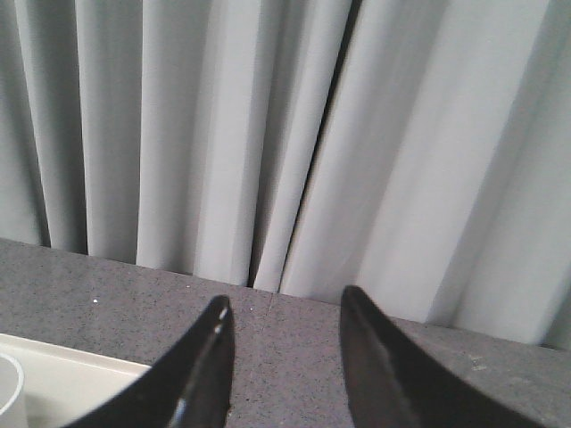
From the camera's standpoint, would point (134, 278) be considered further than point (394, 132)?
Yes

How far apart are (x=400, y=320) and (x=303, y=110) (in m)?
0.362

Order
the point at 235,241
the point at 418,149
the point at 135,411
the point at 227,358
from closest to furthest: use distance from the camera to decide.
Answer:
1. the point at 135,411
2. the point at 227,358
3. the point at 418,149
4. the point at 235,241

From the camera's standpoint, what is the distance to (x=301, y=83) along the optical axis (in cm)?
57.0

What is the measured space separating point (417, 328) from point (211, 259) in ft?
1.113

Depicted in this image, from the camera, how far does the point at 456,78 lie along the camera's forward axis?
568 mm

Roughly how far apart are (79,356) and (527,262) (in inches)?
24.59

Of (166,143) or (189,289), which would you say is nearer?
(166,143)

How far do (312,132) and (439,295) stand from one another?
0.320 meters

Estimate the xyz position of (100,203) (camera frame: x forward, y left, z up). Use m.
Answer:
(0.702, 0.290, 0.000)

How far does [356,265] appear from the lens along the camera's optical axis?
721 millimetres

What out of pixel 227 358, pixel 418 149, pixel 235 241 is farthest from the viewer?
pixel 235 241

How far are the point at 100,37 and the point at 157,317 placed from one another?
39.1 centimetres

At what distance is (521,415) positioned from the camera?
0.060 m

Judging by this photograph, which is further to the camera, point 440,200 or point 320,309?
point 320,309

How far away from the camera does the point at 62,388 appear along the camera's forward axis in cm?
49.1

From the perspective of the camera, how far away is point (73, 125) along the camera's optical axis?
0.676 meters

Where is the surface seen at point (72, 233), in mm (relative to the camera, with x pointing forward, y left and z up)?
(745, 353, -50)

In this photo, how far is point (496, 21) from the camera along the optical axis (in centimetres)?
52.7

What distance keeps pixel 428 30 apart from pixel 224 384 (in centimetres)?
57.0

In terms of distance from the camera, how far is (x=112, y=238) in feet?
2.429

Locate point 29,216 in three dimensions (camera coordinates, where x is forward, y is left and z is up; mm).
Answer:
(724, 413, -21)

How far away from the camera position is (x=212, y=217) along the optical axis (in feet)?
2.220
